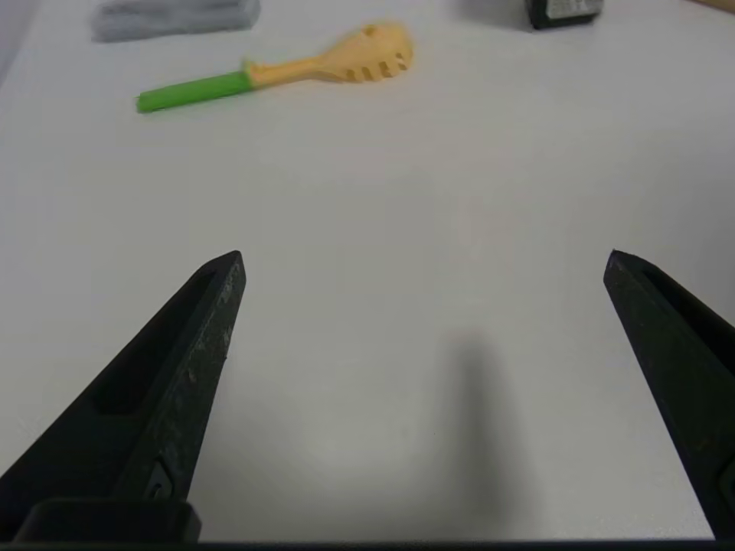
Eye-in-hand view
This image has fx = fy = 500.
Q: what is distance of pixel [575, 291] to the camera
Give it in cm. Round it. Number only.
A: 19
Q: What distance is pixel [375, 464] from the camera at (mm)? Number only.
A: 170
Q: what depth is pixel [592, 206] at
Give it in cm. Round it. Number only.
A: 21
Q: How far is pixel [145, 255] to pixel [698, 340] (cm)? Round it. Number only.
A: 23
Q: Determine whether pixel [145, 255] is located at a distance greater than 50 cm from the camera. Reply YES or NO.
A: NO
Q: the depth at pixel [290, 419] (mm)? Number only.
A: 185
